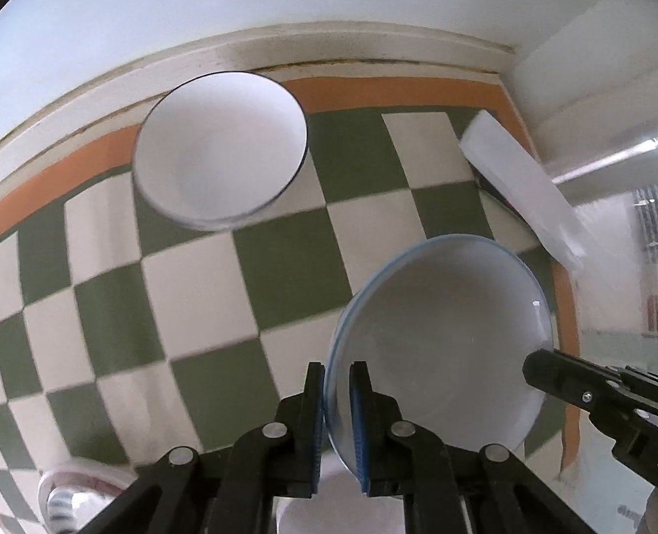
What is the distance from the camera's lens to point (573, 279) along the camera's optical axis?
11.48 inches

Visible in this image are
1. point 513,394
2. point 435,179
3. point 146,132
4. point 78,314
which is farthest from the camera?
point 435,179

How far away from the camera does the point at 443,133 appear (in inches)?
10.70

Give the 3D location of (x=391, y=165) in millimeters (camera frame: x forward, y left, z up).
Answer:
(256, -55, 91)

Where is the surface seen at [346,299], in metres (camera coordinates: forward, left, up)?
(0.236, -0.014, -0.025)

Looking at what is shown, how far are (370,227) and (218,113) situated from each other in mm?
147

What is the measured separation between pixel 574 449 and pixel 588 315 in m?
0.220

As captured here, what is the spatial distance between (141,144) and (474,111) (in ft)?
1.066

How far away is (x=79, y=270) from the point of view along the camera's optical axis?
19.7cm

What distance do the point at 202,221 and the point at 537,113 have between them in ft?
1.344

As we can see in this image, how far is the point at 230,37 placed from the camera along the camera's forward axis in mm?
195

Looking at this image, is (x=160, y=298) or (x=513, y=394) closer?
(x=513, y=394)

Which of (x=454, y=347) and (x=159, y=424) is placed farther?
(x=159, y=424)

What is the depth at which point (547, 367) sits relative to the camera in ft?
0.394

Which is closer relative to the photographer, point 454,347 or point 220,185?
point 454,347

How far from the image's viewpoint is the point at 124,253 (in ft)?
0.679

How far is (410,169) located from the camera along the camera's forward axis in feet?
0.850

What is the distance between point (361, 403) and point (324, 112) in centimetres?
24.4

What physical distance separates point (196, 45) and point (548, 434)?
1.827 feet

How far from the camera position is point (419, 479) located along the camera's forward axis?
2.18 inches

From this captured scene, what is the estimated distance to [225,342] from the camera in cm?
21.5

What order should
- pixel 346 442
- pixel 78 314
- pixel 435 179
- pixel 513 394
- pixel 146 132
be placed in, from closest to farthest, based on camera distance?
pixel 346 442 → pixel 513 394 → pixel 146 132 → pixel 78 314 → pixel 435 179

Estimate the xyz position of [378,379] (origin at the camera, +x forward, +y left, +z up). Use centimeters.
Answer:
(15.1, -2.6, -5.9)
